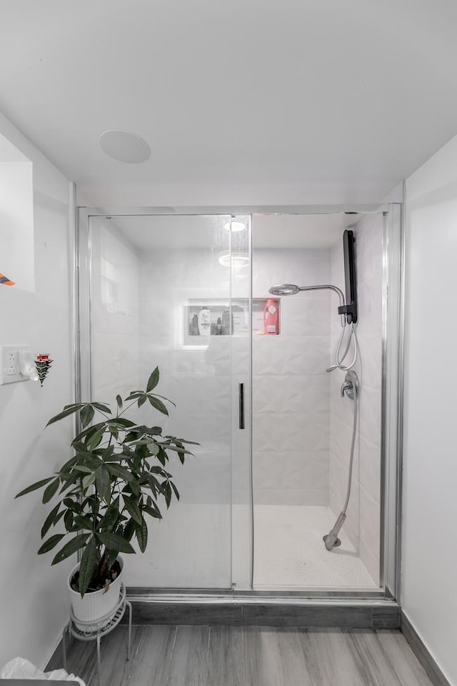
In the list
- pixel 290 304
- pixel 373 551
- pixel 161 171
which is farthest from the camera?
pixel 290 304

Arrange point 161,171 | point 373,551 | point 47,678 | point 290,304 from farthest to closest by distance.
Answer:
point 290,304, point 373,551, point 161,171, point 47,678

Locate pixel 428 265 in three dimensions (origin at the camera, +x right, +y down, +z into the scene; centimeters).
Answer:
(87, -34, 140)

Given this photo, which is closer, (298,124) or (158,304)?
(298,124)

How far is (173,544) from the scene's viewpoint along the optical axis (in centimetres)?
168

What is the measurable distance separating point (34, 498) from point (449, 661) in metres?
1.73

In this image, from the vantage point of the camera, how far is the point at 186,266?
166 centimetres

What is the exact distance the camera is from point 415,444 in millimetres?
1498

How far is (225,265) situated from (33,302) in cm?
87

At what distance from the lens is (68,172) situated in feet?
4.91

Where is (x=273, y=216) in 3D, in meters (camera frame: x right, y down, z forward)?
(0.24, -0.68, 1.74)

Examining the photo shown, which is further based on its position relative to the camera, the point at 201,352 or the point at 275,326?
the point at 275,326

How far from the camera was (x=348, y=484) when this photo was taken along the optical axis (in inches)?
81.5

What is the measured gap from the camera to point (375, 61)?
35.6 inches

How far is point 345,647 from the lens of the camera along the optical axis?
1.50 m

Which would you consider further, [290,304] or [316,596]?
[290,304]

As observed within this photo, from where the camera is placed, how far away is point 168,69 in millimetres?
938

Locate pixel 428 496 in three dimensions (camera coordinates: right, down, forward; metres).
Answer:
(0.86, 0.66, 1.39)

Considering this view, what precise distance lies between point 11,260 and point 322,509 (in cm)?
262

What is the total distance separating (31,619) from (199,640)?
0.77m

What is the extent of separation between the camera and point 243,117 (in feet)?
3.72

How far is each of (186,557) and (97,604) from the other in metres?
0.50

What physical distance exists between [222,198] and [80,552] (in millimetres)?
1981
